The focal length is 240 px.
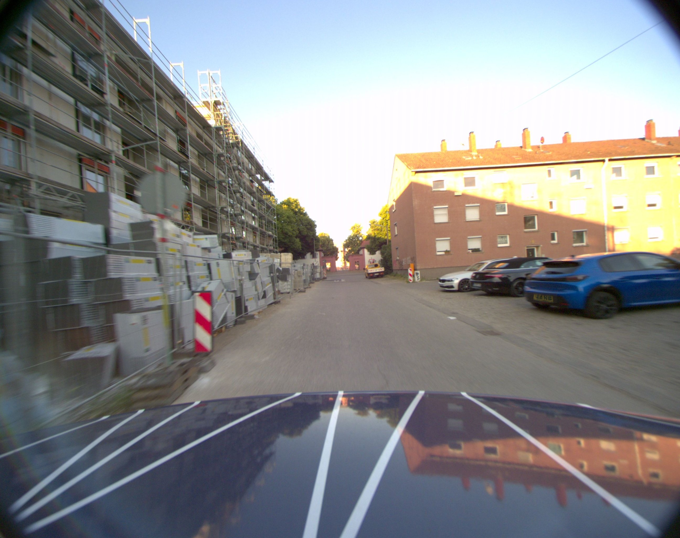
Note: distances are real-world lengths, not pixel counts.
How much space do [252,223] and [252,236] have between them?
4.97 feet

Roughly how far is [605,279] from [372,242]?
50.2 metres

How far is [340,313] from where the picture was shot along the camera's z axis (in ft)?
28.9

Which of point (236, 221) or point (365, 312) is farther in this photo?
point (236, 221)

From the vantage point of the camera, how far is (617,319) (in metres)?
5.64

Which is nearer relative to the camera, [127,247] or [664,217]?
[127,247]

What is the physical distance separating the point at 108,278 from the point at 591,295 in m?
9.51

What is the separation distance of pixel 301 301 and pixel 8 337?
30.1ft

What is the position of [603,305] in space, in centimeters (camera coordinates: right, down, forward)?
(582, 75, 531)

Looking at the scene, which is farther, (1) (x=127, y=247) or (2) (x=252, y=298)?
(2) (x=252, y=298)

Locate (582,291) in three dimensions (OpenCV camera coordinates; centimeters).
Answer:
(534, 45, 527)

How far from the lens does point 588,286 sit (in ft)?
17.4

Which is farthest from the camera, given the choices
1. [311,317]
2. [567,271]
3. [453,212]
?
[453,212]

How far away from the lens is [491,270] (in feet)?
32.4

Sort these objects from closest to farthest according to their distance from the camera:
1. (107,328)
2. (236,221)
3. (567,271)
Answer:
(107,328)
(567,271)
(236,221)

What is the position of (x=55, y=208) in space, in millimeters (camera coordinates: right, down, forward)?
(-10054, -2221, 8398)

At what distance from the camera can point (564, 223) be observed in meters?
20.5

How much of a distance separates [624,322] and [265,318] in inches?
382

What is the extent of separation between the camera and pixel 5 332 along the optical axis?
3.95 metres

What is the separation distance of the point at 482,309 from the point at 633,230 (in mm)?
24501

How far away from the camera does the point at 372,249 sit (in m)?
57.3

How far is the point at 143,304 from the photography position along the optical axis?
4.61 meters

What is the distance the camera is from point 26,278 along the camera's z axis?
403 centimetres
